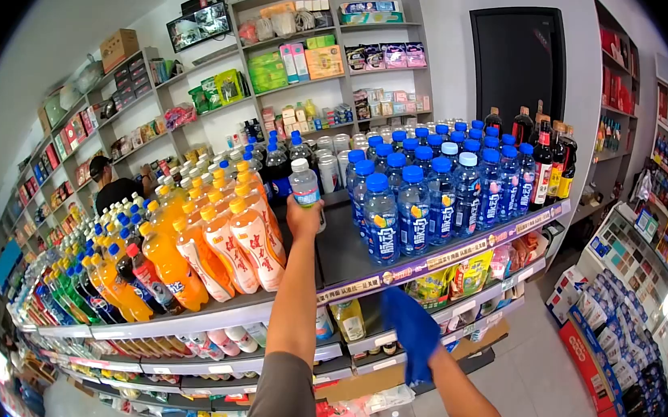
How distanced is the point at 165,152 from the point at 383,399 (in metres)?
2.602

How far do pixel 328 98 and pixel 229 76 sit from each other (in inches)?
33.72

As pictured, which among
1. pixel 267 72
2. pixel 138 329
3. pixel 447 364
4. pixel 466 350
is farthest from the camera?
pixel 267 72

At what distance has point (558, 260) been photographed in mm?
1518

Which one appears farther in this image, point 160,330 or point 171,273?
point 160,330

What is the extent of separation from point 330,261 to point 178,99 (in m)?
1.963

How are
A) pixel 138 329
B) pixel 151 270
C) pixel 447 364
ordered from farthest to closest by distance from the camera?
pixel 138 329
pixel 151 270
pixel 447 364

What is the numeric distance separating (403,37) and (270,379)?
2428 millimetres

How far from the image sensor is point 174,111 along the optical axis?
1.467 metres

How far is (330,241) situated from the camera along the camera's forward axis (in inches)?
25.71

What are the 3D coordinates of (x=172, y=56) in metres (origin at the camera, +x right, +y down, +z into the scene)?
(-1.287, -1.259, 1.394)

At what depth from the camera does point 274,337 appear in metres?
0.345

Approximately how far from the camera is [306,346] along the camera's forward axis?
1.139ft

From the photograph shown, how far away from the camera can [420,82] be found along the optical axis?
6.336 feet

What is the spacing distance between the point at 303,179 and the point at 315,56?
4.616ft

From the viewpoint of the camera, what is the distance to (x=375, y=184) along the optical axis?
444 millimetres

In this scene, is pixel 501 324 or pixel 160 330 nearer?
pixel 160 330

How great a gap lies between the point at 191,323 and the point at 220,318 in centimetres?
11.8

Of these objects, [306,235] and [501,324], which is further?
[501,324]

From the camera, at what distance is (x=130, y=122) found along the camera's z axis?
1563 mm

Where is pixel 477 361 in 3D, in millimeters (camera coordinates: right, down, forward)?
(915, 948, 1148)

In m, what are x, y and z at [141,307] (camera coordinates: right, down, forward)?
(-0.521, 0.252, 0.475)

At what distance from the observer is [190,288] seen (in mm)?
481
